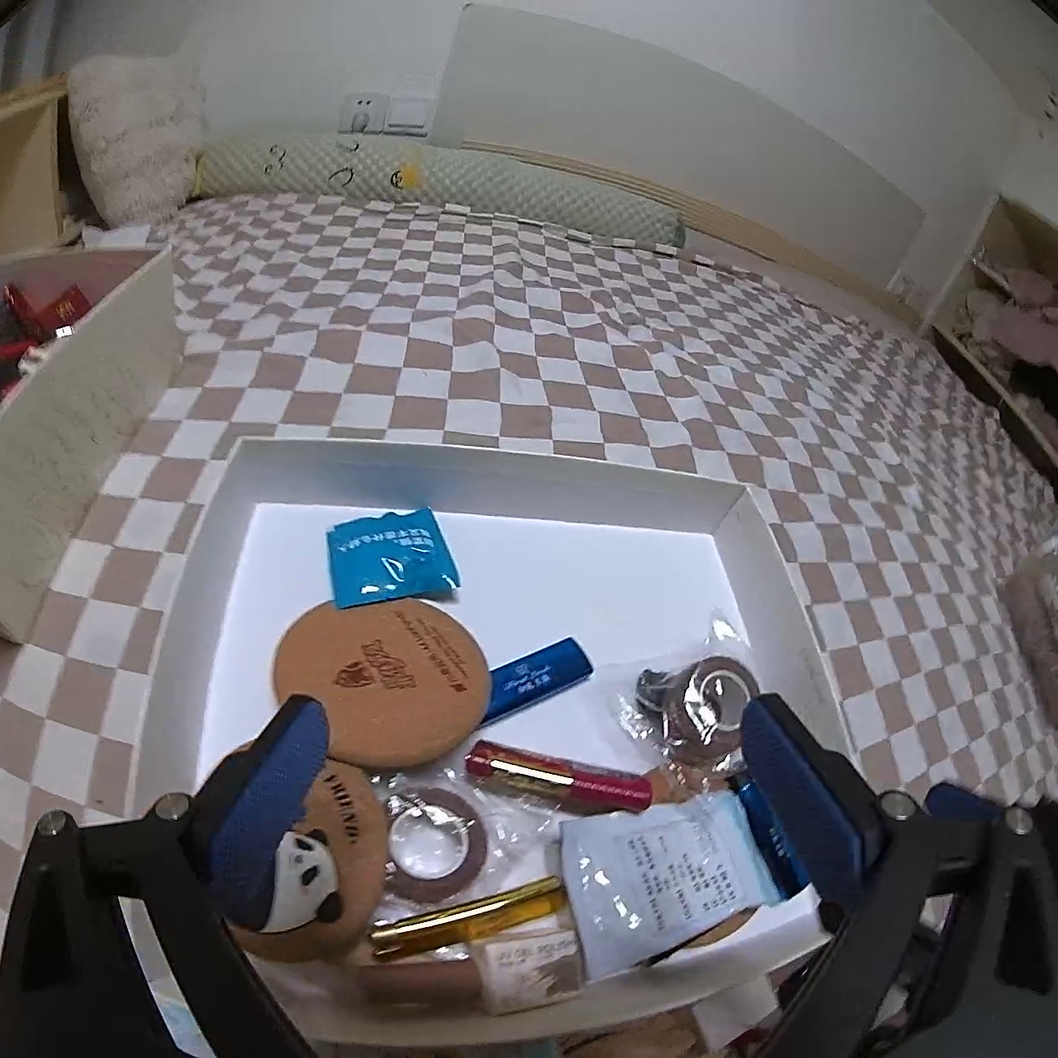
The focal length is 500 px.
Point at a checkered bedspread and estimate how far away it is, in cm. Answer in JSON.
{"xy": [324, 317], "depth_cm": 39.9}
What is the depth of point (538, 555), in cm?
29.3
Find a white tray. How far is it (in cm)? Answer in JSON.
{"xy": [622, 560], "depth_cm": 30.6}
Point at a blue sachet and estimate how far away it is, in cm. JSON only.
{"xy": [392, 556], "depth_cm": 25.2}
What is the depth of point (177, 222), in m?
0.47
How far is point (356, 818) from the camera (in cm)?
15.6
